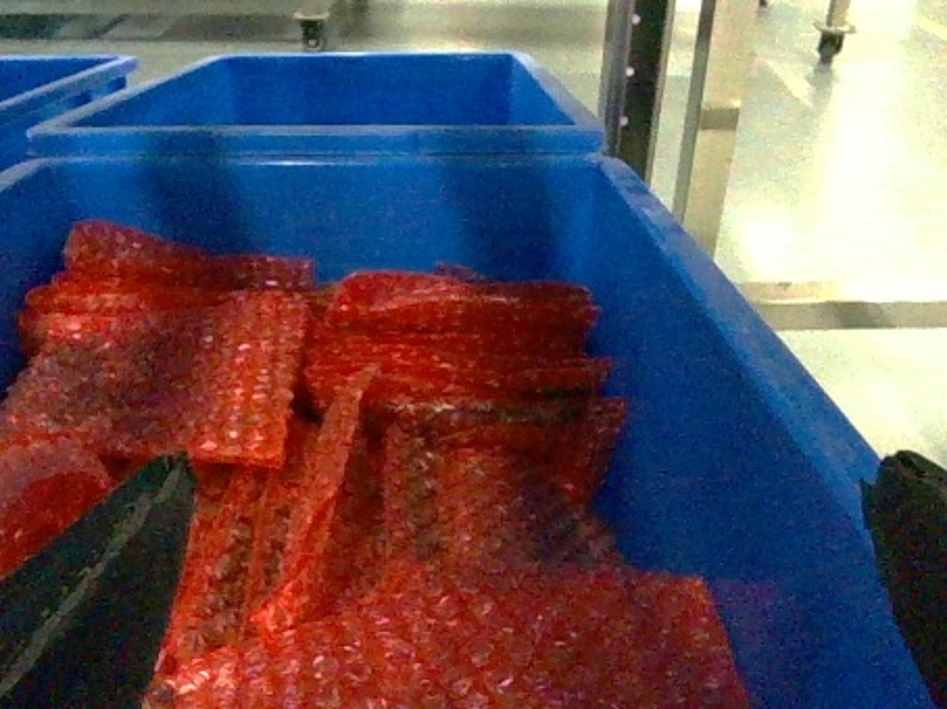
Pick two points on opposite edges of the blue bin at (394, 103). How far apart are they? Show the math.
Physical span ≈ 35.1 cm
Opposite edges: (84, 106), (580, 102)
Span in pixels = √((580 − 84)² + (106 − 102)²) = 496 px
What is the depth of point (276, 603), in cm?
25.8
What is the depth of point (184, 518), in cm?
9.7
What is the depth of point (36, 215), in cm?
45.5
